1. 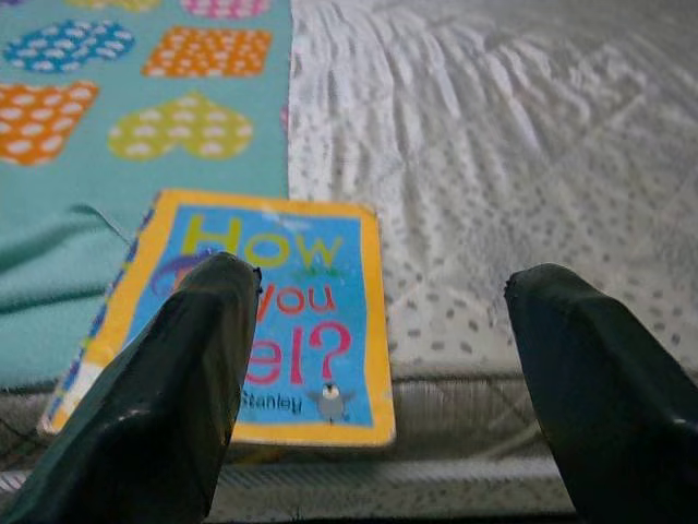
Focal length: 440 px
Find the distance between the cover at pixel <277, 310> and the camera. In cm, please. 27
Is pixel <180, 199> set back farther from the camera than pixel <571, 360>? Yes.
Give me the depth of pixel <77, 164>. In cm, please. 37
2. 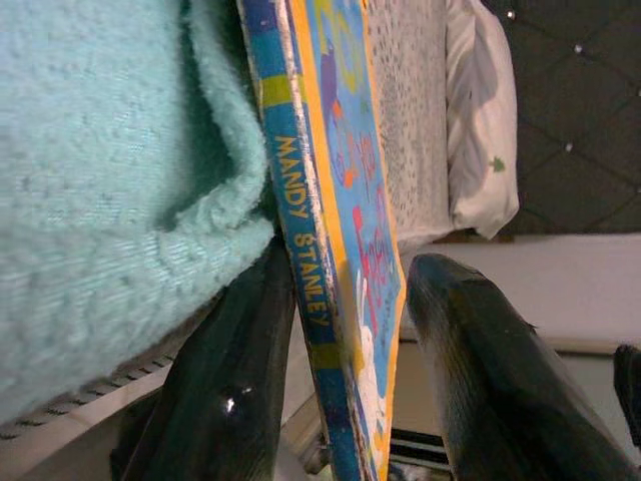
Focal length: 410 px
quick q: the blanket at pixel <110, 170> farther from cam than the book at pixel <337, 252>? No.
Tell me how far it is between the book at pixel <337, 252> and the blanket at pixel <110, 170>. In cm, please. 5
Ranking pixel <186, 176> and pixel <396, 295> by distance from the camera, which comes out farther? pixel <396, 295>
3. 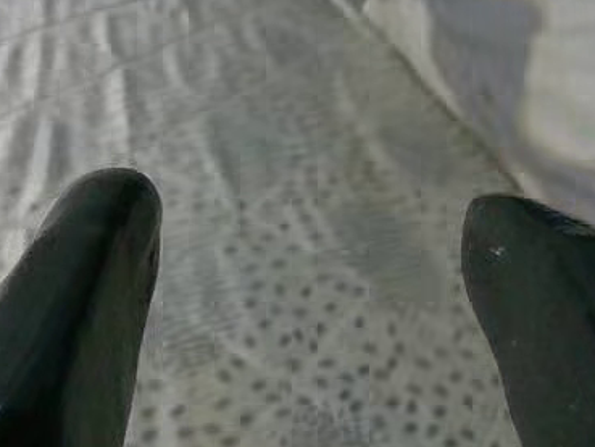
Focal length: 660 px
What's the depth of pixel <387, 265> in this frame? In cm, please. 45
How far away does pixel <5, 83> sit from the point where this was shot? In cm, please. 53
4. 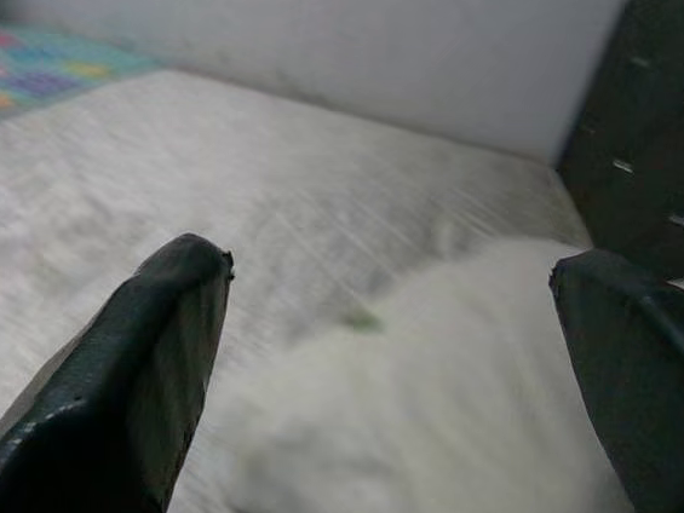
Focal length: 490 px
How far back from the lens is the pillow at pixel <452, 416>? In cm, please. 39
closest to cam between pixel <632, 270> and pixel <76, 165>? pixel <632, 270>
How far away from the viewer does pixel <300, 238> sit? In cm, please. 84
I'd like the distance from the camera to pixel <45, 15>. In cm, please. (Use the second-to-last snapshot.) 63
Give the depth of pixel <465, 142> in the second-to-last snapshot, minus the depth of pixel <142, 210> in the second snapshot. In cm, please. 52
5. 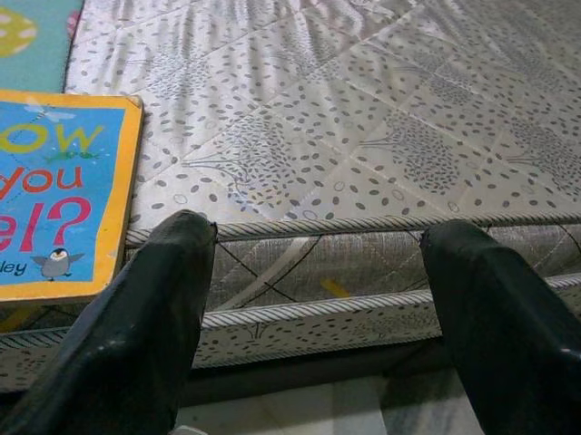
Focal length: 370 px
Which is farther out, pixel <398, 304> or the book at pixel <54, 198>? pixel <398, 304>
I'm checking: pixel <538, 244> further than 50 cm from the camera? No.
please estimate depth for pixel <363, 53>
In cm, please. 45
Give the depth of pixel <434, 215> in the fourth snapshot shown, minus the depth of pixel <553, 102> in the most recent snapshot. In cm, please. 56
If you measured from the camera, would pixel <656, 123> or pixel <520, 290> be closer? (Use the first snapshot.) pixel <520, 290>
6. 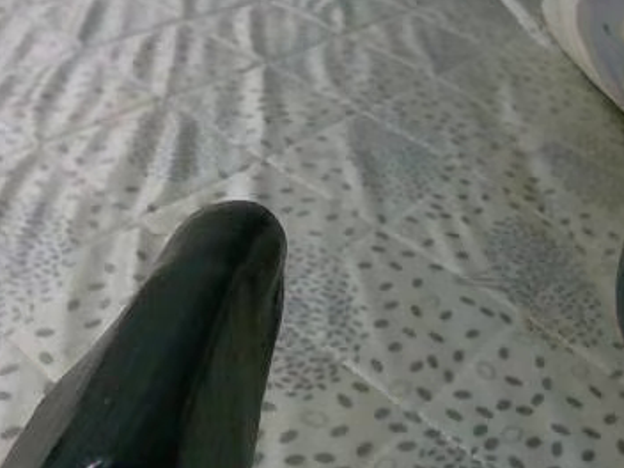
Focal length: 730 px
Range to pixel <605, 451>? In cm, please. 34
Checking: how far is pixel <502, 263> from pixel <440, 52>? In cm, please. 28
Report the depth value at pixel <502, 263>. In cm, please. 43
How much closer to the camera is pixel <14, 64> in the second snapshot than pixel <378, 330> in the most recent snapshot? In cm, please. 32
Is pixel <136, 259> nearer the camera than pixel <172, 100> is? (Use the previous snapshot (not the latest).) Yes.
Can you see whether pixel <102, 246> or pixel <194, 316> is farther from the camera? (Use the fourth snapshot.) pixel <102, 246>
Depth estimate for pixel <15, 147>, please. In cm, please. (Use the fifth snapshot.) 27
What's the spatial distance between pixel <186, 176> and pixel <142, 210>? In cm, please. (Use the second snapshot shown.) 1
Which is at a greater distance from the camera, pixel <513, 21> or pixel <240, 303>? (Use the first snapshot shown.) pixel <513, 21>
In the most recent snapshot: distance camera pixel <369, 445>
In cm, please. 33
